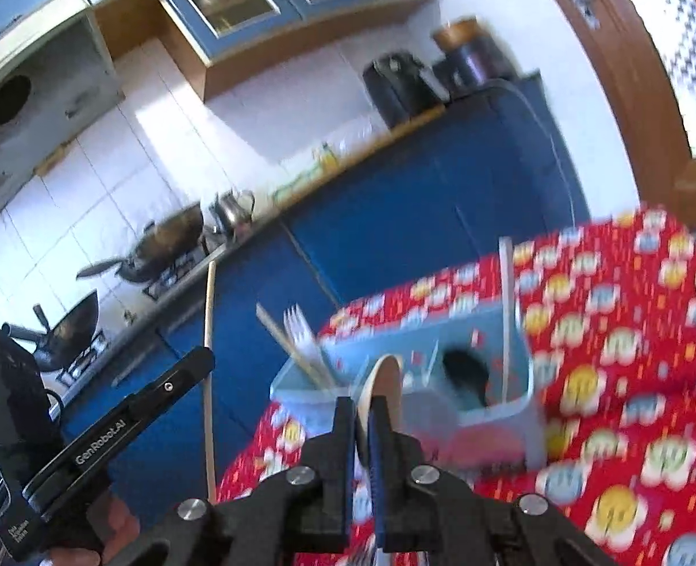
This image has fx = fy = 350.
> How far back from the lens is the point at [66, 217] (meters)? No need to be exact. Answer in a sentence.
It's about 0.98 m away.
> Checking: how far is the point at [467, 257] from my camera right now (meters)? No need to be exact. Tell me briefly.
About 1.05 m from the camera.
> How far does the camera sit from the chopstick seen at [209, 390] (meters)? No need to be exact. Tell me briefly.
Roughly 0.21 m from the viewpoint.
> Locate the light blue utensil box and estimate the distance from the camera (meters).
[523, 424], 0.18 m
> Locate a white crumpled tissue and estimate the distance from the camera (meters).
I don't see any white crumpled tissue in this image.
